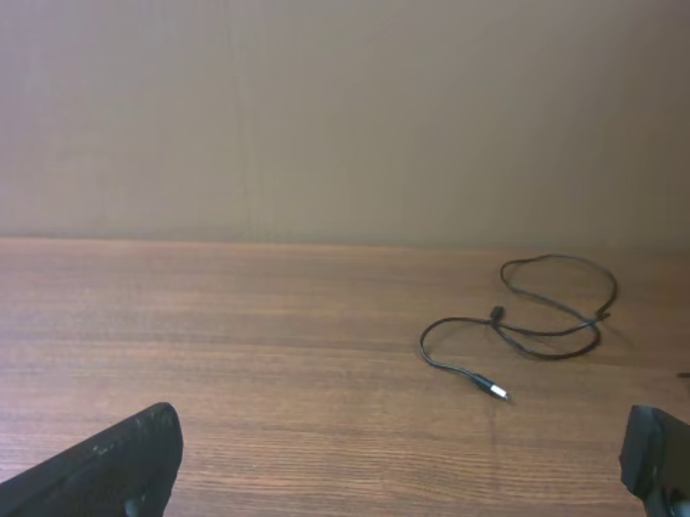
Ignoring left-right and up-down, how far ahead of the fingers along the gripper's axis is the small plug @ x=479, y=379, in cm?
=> 23.5 centimeters
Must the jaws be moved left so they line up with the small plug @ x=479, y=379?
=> nope
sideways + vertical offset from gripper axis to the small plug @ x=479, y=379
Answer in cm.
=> right 5.6 centimeters, down 18.0 centimeters
